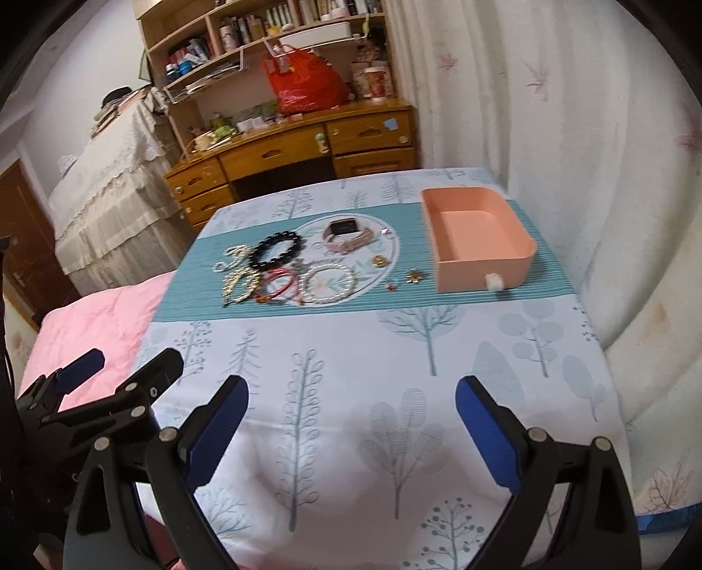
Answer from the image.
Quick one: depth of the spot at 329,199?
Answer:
~50.5 centimetres.
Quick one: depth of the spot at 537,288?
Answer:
~28.0 centimetres.
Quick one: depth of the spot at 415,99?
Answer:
~77.0 centimetres.
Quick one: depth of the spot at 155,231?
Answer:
~110.2 centimetres.
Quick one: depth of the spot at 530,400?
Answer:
~20.3 centimetres.
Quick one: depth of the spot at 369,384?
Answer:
~25.2 centimetres.
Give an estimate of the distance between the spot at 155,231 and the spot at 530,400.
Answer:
~158.1 centimetres.
